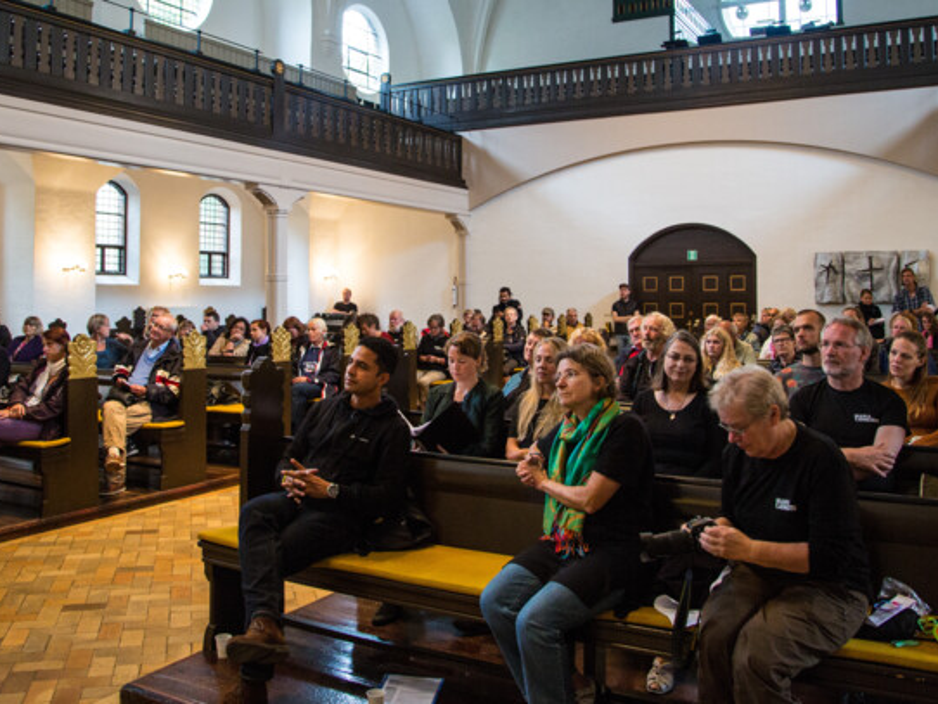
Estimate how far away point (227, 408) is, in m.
8.195
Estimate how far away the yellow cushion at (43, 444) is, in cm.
603.3
